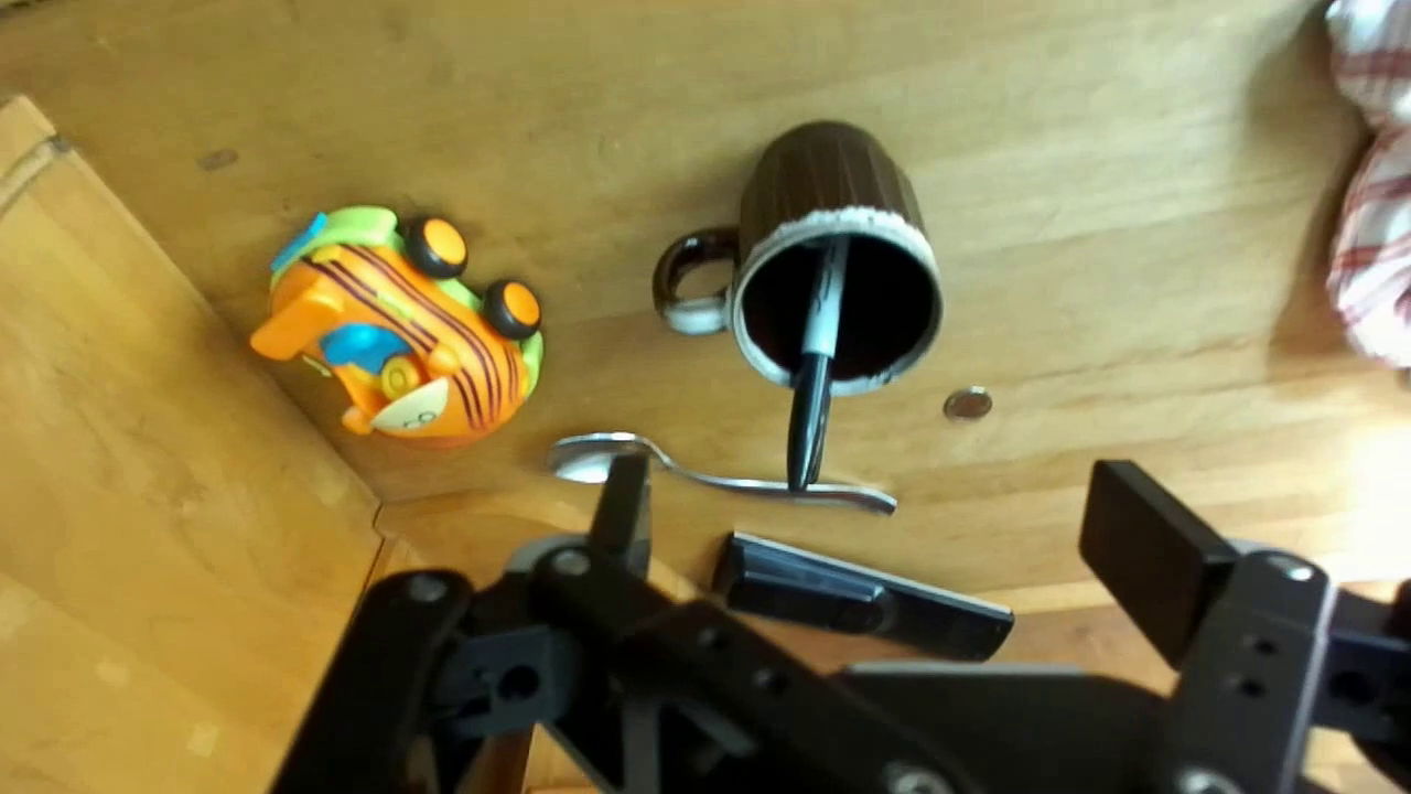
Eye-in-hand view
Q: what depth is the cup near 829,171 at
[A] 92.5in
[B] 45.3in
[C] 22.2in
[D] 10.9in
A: D
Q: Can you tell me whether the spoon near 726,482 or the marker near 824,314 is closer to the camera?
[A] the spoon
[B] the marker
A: B
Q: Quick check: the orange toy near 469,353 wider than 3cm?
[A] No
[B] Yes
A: B
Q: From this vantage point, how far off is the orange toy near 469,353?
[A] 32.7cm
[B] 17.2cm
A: A
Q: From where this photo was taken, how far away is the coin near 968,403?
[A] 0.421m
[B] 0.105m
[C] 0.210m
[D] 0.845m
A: A
